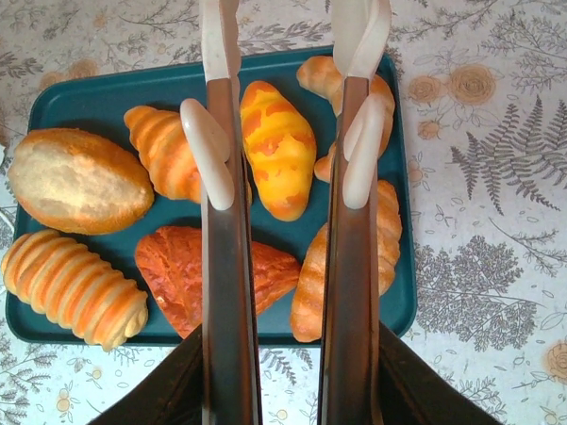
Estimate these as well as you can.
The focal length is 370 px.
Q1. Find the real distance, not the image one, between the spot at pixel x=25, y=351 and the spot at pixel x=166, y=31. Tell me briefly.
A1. Looks like 35.8 cm.

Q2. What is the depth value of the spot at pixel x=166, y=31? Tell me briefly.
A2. Maybe 39.8 cm.

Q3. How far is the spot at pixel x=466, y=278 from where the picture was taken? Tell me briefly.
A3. Close to 29.8 cm.

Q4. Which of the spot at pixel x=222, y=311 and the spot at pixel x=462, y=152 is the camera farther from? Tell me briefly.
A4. I'd go with the spot at pixel x=462, y=152.

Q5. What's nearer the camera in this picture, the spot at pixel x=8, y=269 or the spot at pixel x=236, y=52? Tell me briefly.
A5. The spot at pixel x=236, y=52 is closest.

